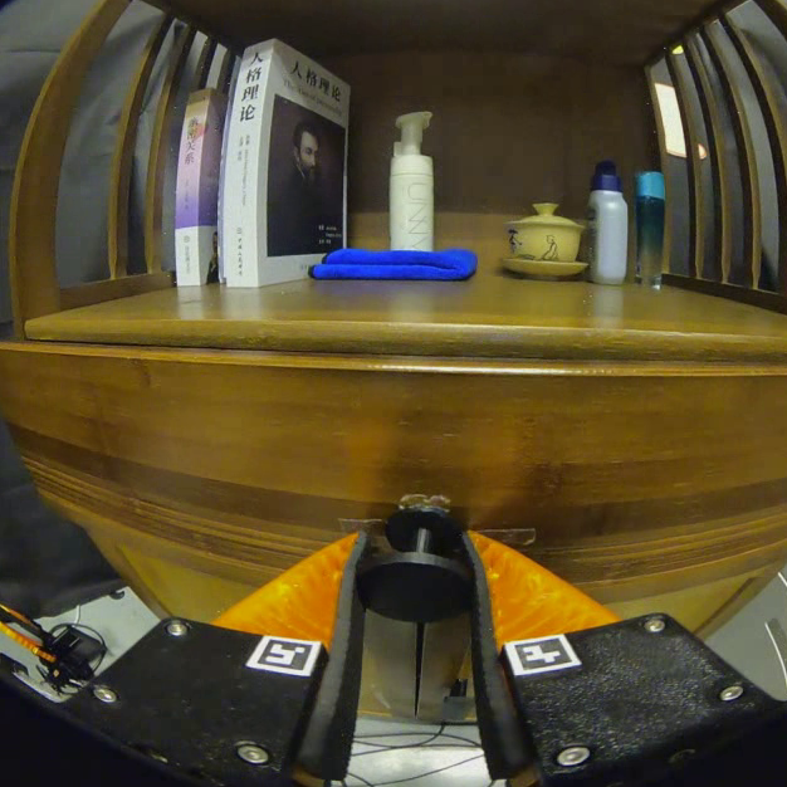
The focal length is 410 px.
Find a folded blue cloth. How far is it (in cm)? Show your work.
Pixel: (396, 264)
Opposite edges: (316, 264), (475, 264)
Size in the image = 475 − 316 = 159 px
Physical size ≈ 14.4 cm
Depth = focal length × physical size / size in the image = 410 × 14.4 / 159 = 37.1 cm
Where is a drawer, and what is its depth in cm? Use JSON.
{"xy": [440, 448], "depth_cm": 14.1}
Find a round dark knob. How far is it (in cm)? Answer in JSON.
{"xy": [415, 578], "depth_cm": 10.6}
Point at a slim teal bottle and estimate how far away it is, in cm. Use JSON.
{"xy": [650, 224], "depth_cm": 36.1}
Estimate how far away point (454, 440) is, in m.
0.139
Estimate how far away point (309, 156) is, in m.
0.339
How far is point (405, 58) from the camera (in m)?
0.400
